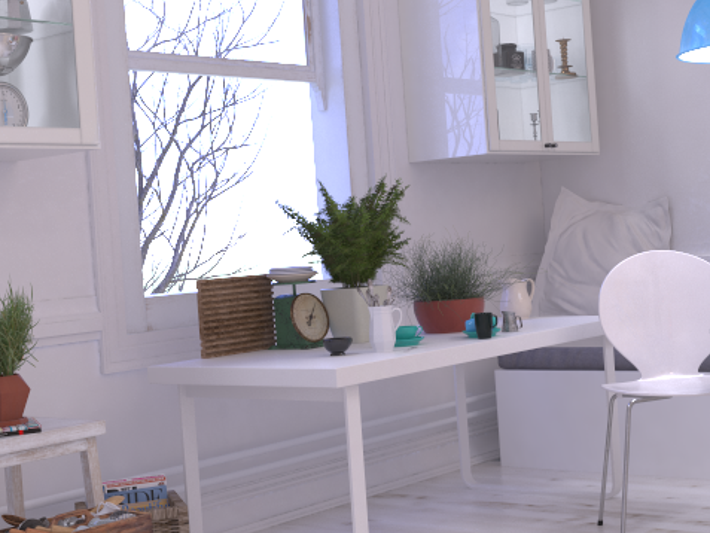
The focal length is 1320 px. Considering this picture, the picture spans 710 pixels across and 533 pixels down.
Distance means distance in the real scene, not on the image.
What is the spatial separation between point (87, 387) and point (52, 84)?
3.27 ft

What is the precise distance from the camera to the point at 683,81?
5.44 metres

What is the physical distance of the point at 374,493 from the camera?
489 cm

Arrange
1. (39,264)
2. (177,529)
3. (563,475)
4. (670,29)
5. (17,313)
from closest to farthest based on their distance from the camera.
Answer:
(17,313)
(177,529)
(39,264)
(563,475)
(670,29)

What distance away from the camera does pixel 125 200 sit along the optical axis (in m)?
4.23

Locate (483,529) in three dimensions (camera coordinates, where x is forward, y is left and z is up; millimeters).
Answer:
(4188, -407, -832)

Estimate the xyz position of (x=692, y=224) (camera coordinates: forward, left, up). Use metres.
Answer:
(5.45, -1.42, 0.18)

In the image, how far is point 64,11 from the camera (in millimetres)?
3550

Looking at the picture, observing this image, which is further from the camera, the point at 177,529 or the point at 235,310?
the point at 235,310

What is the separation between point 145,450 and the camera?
166 inches

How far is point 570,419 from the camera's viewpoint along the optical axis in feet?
16.5

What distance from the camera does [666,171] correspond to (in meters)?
5.52

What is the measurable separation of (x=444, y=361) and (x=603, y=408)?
56.4 inches

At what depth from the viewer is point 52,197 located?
13.1 feet

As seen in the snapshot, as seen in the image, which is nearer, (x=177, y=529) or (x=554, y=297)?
(x=177, y=529)

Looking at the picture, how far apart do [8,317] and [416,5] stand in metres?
2.48

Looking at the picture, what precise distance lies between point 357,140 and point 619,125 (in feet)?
4.22

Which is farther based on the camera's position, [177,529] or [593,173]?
[593,173]

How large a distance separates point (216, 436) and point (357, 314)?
0.70 m

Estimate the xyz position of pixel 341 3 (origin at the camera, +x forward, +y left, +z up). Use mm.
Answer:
(5026, 50, 1002)

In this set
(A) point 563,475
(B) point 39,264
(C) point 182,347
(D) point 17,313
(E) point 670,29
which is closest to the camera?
(D) point 17,313

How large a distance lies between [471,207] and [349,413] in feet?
7.29

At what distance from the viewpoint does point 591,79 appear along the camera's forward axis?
555 centimetres
